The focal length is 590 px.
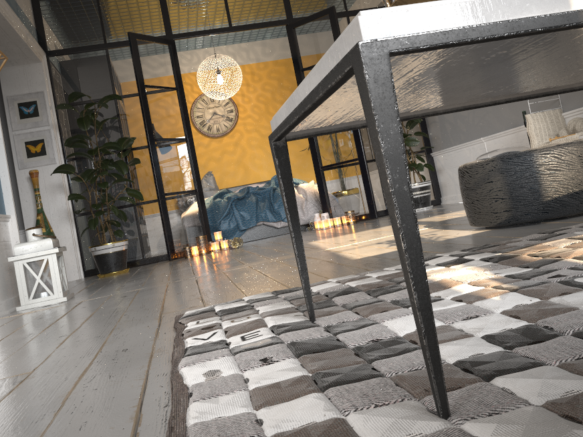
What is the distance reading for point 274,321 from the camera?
144cm

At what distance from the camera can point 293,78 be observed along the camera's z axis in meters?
9.23

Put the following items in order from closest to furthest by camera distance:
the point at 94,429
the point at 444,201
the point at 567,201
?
the point at 94,429 < the point at 567,201 < the point at 444,201

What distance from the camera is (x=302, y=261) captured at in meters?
1.39

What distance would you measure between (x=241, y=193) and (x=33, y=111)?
244cm

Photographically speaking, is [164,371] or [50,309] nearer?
[164,371]

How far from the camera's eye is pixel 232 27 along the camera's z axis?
638cm

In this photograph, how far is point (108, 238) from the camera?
6.11 meters

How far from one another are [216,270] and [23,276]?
45.0 inches

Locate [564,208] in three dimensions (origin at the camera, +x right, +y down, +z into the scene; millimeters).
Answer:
(1214, -48, 2649)

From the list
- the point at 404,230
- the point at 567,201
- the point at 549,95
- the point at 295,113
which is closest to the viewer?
the point at 404,230

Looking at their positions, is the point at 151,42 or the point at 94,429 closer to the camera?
the point at 94,429

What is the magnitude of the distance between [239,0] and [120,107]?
177cm

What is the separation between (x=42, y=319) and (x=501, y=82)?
93.4 inches

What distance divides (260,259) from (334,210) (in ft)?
8.92

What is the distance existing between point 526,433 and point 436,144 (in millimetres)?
6250

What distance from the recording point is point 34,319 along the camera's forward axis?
2.86 metres

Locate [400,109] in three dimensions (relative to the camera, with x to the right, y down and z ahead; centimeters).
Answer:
(24, -24, 130)

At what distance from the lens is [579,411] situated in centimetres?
66

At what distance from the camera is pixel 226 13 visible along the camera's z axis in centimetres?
638

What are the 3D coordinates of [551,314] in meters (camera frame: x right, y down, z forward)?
(0.46, 0.17, 1.06)

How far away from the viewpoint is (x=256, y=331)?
138 centimetres

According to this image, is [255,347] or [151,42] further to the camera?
[151,42]
